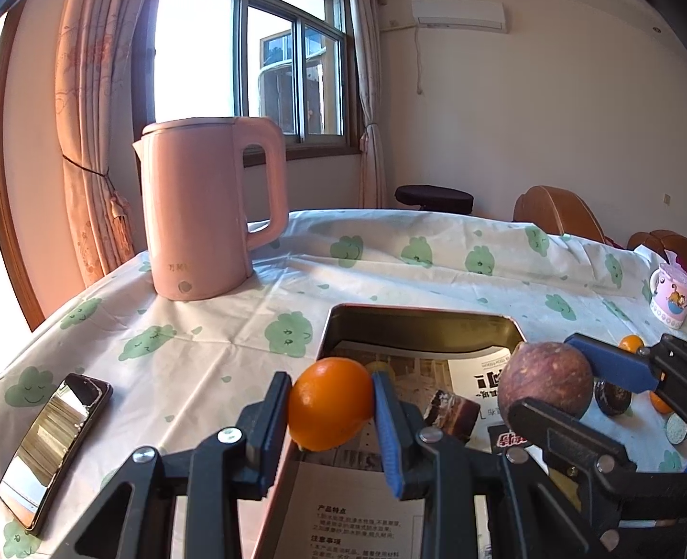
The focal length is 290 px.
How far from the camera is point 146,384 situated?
193 mm

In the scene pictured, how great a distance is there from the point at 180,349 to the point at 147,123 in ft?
3.22

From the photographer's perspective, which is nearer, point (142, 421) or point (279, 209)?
point (142, 421)

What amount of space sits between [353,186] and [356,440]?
2250 mm

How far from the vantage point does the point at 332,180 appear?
1965 mm

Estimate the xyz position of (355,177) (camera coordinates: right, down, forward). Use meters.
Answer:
(0.100, -0.821, 2.250)

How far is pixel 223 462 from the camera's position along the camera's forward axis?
6.0 cm

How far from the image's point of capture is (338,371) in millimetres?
105

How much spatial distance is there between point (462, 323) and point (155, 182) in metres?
0.34

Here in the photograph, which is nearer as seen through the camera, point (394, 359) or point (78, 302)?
point (394, 359)

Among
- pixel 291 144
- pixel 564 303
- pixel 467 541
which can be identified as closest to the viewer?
pixel 467 541

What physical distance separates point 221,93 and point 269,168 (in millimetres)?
1193

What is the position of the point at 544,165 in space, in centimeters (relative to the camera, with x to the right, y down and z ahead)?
(166.7, -98.0, 187.4)

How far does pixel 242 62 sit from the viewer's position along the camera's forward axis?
109.1 cm

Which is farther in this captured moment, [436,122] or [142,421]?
[436,122]

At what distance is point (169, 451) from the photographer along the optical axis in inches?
5.48

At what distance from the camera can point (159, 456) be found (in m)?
0.06

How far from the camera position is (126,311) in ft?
0.93

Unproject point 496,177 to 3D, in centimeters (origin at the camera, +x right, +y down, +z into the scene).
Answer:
(128.0, -87.6, 212.1)

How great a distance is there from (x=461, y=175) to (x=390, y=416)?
255.8 centimetres

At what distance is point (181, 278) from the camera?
306 mm

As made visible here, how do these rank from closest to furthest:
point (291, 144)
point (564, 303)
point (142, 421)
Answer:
point (142, 421) → point (564, 303) → point (291, 144)

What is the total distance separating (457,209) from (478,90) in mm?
1128
